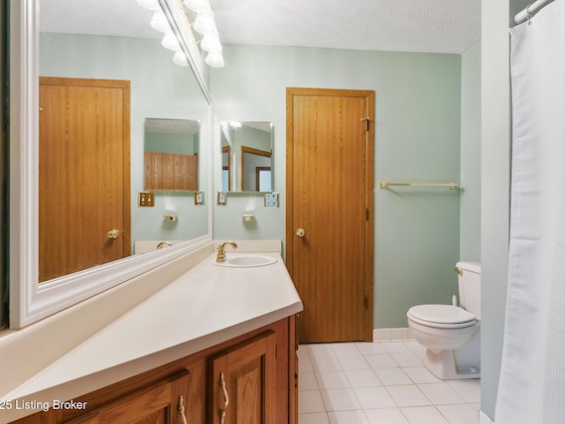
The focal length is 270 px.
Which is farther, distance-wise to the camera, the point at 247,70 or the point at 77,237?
the point at 247,70

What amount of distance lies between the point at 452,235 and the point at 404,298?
0.69 m

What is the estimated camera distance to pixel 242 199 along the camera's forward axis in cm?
220

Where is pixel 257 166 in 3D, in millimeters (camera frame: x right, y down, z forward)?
(-199, -374, 2184)

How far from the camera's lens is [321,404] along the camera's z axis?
1528mm

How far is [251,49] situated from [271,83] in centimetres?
32

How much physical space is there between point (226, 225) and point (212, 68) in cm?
128

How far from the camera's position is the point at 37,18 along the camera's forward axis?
21.6 inches

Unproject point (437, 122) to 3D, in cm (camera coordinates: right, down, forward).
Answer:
(135, -78, 226)

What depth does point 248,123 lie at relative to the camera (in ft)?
7.16

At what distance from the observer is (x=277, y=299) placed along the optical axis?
965mm

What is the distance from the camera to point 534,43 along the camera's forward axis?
0.91 meters

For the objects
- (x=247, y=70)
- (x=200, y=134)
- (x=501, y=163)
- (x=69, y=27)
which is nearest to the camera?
(x=69, y=27)

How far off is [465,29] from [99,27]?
240cm

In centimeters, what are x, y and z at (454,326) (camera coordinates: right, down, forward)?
(108, 72, 162)

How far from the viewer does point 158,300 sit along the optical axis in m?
0.96

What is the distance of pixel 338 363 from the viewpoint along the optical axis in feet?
6.32

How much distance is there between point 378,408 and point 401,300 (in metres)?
0.96

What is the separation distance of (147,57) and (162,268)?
2.81 feet

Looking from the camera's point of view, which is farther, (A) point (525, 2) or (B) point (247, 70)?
(B) point (247, 70)

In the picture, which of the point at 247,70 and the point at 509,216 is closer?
the point at 509,216

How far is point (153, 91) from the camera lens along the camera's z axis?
3.71 ft

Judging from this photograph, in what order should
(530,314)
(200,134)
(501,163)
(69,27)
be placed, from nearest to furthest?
(69,27) < (530,314) < (501,163) < (200,134)
